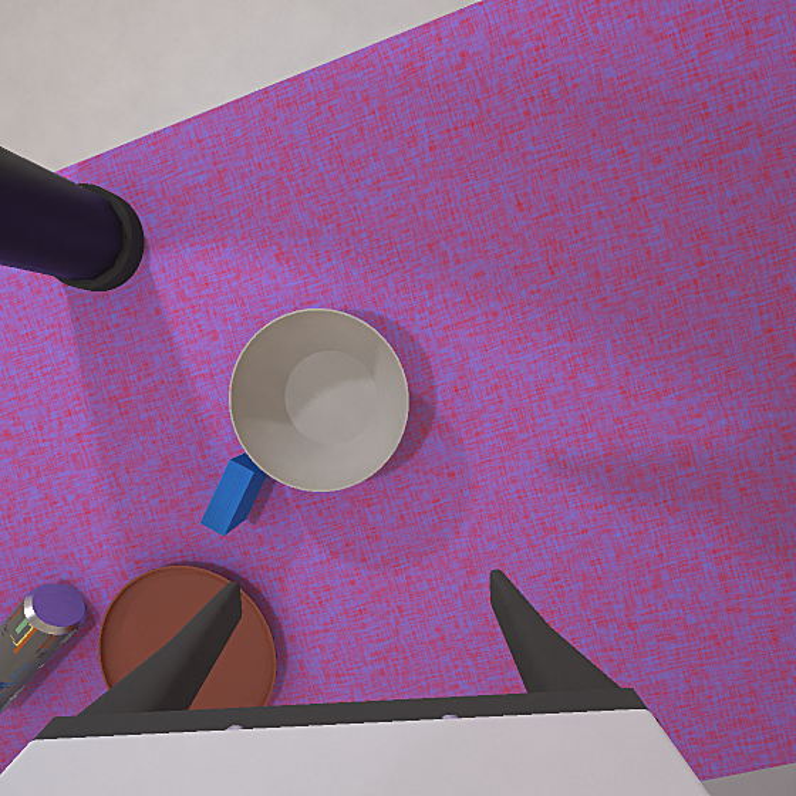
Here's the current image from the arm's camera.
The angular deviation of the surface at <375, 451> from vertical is 34°.
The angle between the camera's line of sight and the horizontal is 83°.
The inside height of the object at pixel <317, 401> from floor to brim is 4.2 centimeters.
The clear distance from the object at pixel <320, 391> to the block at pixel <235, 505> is 1.1 centimeters.
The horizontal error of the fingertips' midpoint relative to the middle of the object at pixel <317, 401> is 8.6 centimeters.
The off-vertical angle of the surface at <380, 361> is 37°.
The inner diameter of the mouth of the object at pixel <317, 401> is 13.9 centimeters.
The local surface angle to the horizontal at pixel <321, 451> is 48°.
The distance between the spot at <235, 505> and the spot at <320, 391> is 11.6 centimeters.
